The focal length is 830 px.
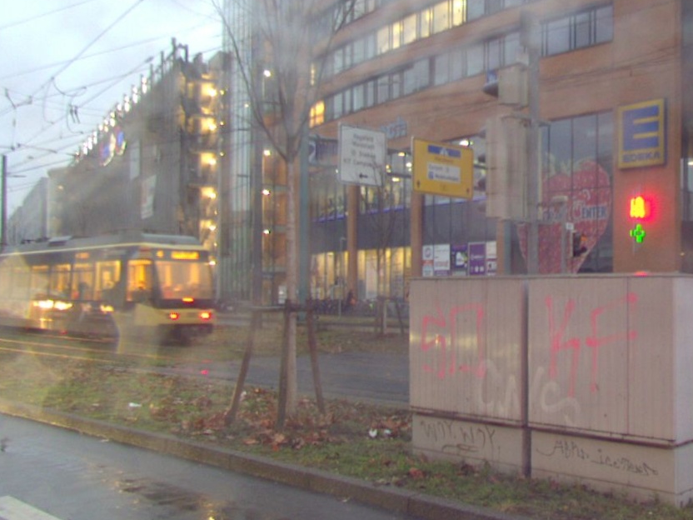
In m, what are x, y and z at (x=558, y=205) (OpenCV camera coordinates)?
(2.32, -0.58, 8.86)

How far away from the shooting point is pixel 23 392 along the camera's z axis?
12.0 meters

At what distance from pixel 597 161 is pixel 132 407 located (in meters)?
35.1

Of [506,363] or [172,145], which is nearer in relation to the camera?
[506,363]

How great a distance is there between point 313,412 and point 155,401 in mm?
2157

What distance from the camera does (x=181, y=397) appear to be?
12002 mm

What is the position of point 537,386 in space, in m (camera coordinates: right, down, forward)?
(1.36, 0.87, 5.80)

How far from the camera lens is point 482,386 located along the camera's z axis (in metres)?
6.15

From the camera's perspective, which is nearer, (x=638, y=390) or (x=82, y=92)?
(x=638, y=390)

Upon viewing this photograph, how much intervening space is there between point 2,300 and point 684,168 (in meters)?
32.0

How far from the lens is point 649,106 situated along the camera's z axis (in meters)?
38.0

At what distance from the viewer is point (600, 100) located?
1591 inches

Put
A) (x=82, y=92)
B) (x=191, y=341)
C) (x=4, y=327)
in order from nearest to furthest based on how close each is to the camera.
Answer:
1. (x=82, y=92)
2. (x=191, y=341)
3. (x=4, y=327)

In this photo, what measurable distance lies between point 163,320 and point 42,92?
22.5 feet

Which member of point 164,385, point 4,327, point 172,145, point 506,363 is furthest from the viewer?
point 172,145

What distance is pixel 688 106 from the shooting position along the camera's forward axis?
132 feet

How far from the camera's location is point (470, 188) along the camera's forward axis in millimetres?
34728

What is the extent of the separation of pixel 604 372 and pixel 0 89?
24367 mm

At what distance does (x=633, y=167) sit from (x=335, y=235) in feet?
87.7

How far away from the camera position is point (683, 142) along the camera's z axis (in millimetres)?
41322

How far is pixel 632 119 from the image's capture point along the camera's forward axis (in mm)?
38795

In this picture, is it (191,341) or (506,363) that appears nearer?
(506,363)

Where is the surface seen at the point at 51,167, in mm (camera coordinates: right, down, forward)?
(-9702, -2972, 28856)
